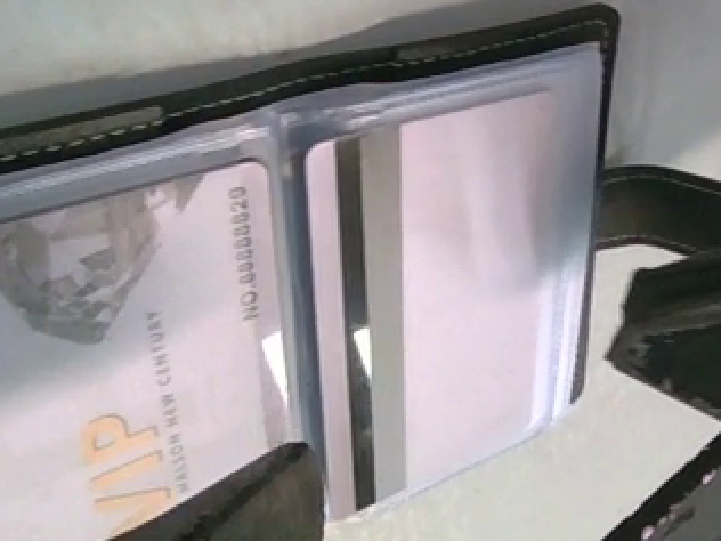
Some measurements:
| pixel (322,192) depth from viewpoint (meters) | 0.17 |
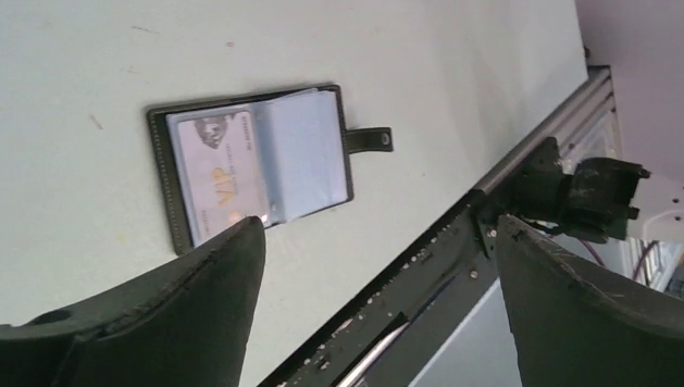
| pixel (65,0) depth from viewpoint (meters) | 0.28 |
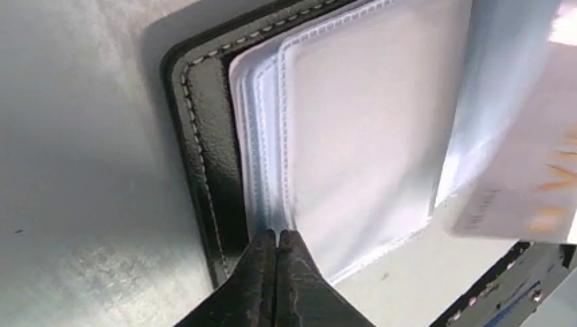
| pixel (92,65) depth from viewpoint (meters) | 0.10 |
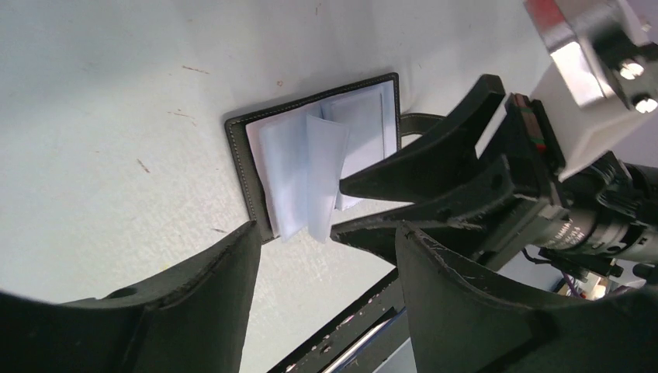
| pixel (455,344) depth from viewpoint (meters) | 0.08 |
